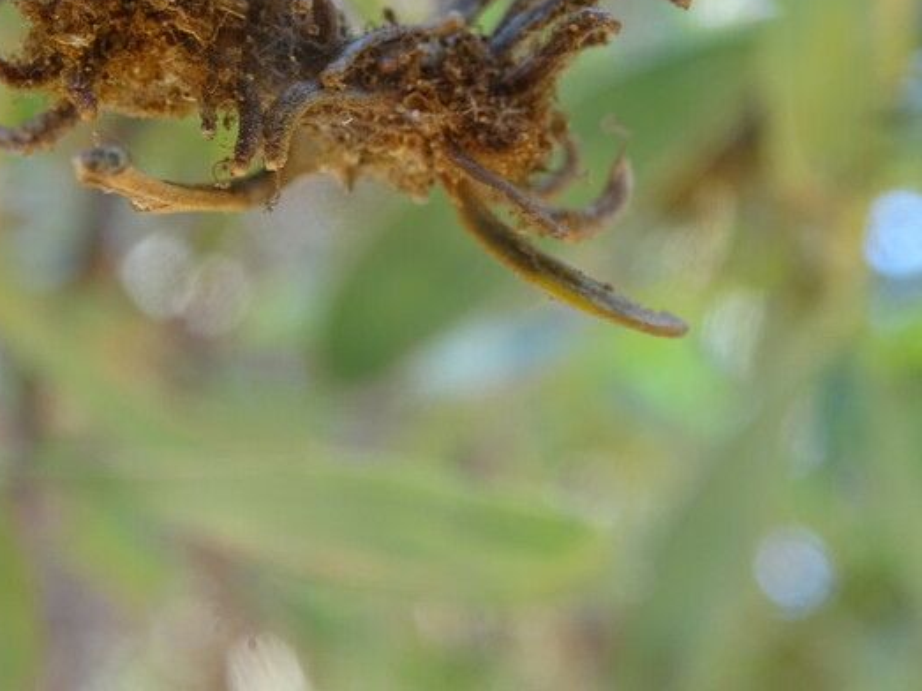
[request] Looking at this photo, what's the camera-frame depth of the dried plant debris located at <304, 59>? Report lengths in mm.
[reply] 155
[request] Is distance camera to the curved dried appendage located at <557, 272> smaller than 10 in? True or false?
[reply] True
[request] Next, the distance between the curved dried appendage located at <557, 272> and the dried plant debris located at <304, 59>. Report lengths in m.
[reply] 0.020
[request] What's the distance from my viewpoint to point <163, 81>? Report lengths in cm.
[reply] 15.4
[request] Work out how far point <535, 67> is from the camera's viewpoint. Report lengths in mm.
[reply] 158
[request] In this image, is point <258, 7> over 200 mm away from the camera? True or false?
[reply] False
